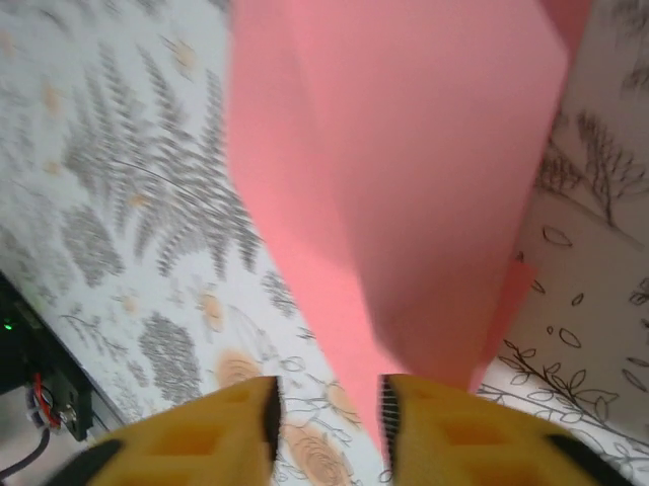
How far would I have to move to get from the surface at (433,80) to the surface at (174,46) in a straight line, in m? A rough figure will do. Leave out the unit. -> 0.10
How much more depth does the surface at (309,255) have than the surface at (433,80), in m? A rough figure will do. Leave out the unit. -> 0.04
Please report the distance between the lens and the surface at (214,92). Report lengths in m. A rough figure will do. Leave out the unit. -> 0.14
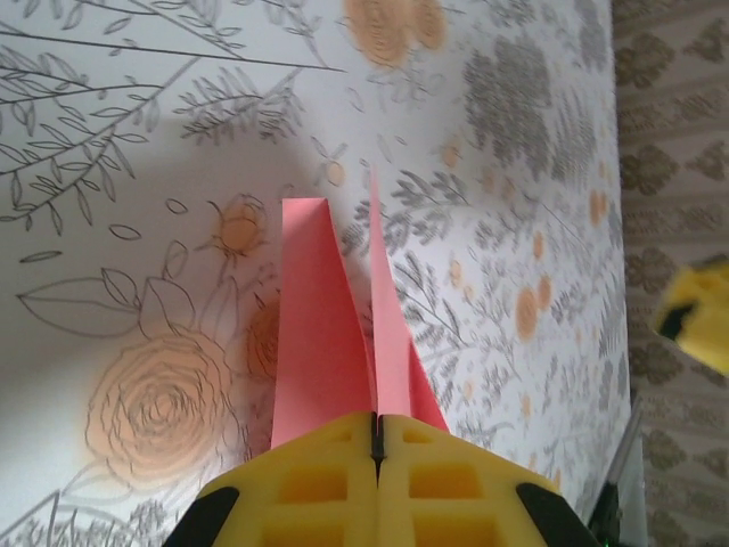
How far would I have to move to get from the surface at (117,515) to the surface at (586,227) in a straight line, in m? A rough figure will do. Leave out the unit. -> 0.45
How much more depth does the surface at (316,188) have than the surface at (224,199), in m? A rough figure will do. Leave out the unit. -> 0.03
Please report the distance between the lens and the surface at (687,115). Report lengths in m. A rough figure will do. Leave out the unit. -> 0.56
